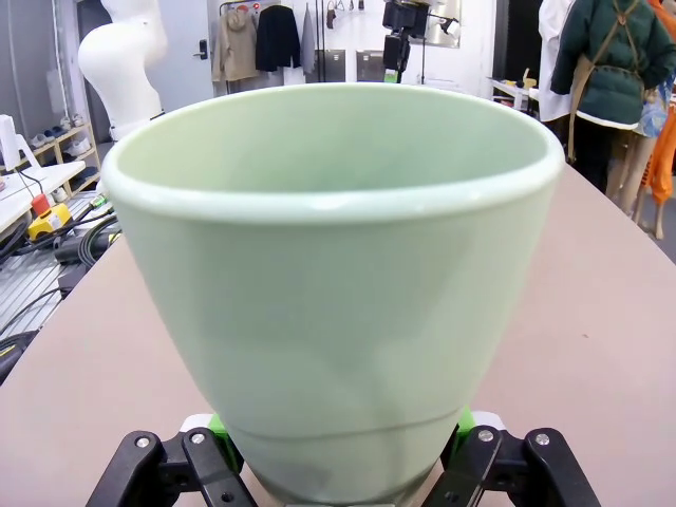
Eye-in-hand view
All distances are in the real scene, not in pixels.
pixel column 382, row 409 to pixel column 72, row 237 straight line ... 730 millimetres
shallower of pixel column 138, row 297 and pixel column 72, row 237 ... Pixel column 138, row 297
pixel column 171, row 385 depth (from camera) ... 206 millimetres
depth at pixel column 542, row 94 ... 1784 millimetres
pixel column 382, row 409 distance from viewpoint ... 66 millimetres
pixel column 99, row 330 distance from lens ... 243 millimetres
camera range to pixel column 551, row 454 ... 82 millimetres
